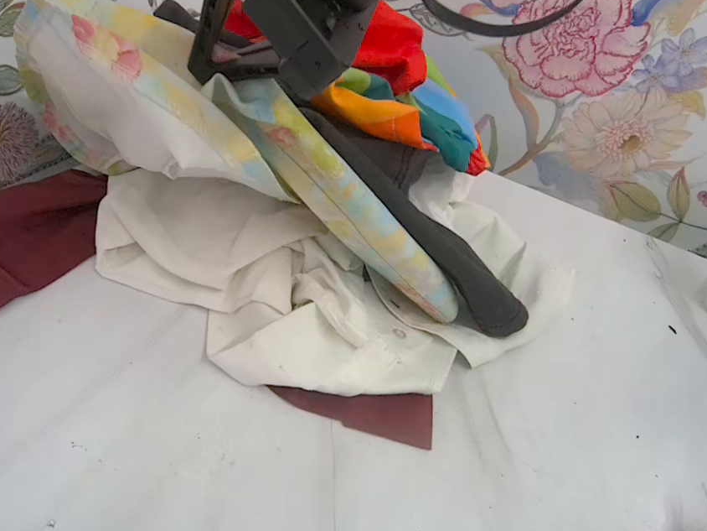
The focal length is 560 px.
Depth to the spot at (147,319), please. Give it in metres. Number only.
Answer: 0.442
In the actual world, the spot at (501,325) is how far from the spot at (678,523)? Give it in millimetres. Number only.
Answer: 169
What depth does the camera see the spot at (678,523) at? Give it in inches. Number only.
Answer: 16.1
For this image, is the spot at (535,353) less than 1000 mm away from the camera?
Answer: yes
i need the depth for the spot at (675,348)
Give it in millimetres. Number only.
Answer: 554
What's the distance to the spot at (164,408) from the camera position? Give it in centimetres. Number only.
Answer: 38.6
